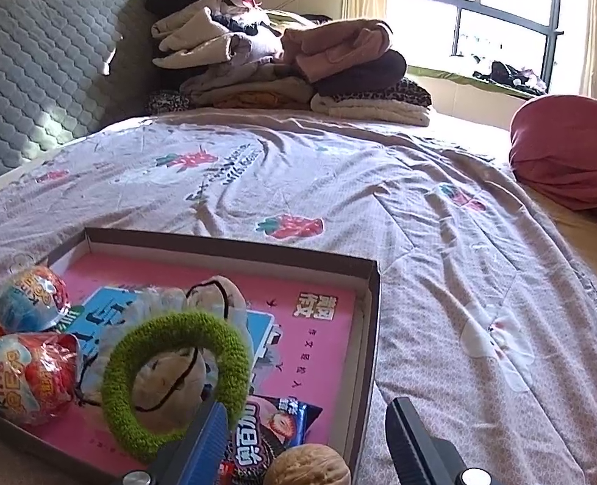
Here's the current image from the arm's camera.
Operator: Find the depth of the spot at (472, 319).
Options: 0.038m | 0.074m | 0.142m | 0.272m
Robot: 0.272m
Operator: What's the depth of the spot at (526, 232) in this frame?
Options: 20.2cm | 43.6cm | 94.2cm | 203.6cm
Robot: 43.6cm
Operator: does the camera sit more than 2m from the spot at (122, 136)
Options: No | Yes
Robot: No
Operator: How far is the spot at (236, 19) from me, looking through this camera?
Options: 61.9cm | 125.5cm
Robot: 125.5cm
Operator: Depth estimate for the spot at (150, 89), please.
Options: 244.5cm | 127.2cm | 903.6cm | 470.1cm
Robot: 127.2cm
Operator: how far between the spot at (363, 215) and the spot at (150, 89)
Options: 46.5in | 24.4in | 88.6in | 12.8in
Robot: 46.5in
